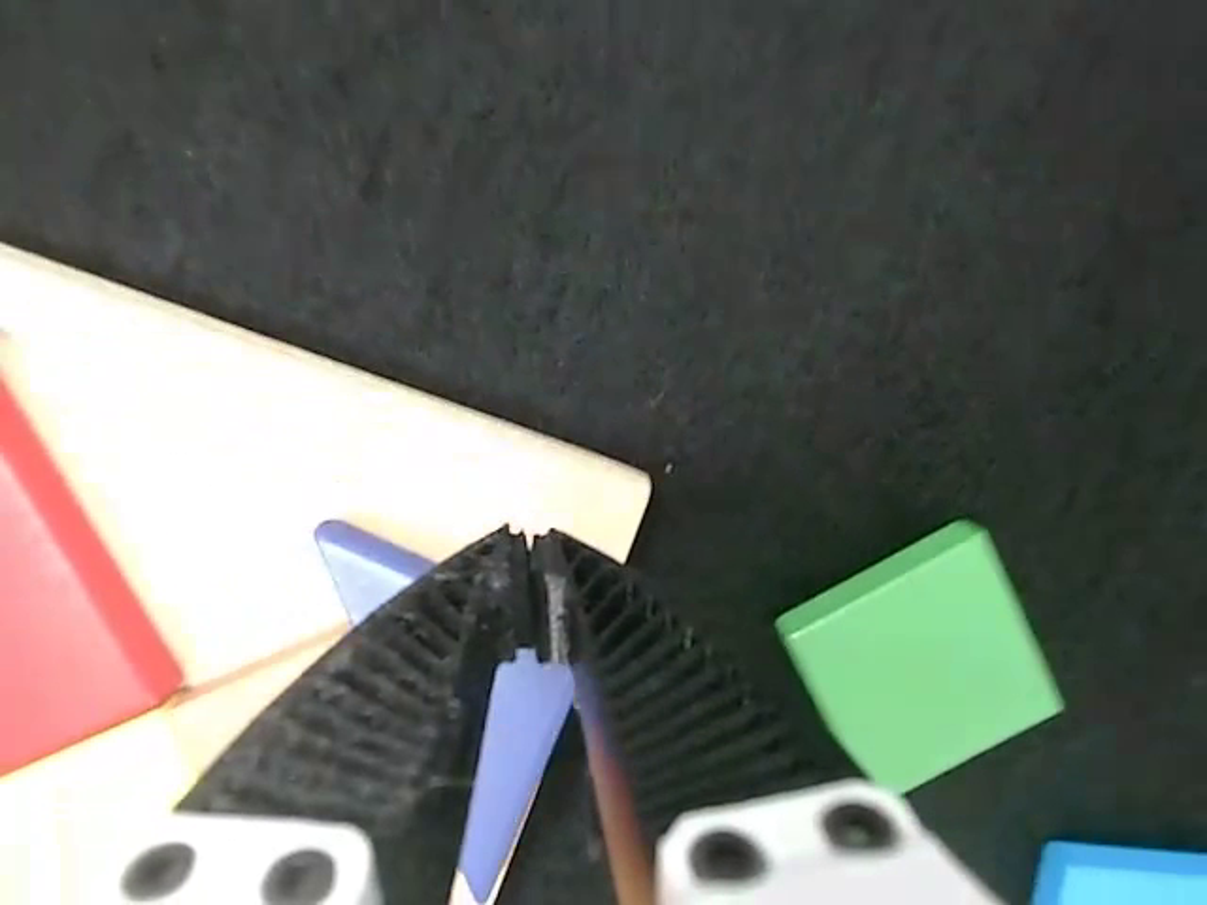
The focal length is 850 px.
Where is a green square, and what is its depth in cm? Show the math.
Pixel: (923, 649)
Endpoints: (873, 566), (973, 756)
Span in pixels = √((973 − 873)² + (756 − 566)²) = 215 px
Real span ≈ 3.6 cm
Distance = focal length × real span / span in pixels = 850 × 3.6 / 215 = 14.2 cm
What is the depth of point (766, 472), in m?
0.141
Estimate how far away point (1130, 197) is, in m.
0.133
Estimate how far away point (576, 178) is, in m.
0.131
